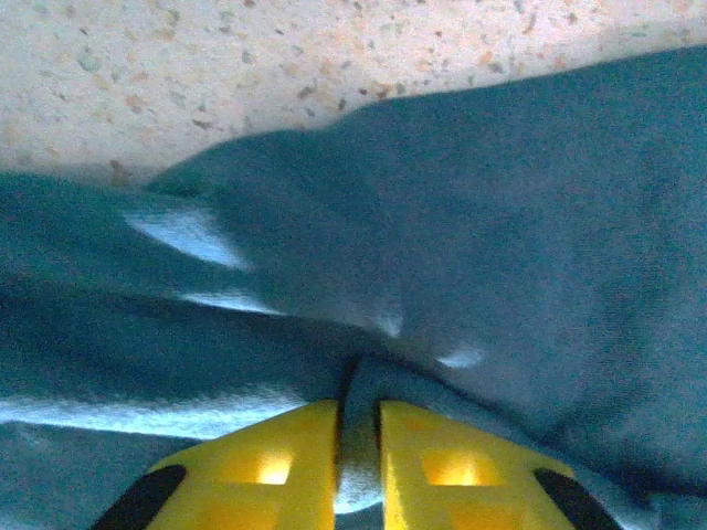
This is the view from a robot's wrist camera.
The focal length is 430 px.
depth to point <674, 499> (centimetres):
11
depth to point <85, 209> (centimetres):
8
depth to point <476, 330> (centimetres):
10
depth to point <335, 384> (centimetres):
9
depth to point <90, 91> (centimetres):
9
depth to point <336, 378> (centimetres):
9
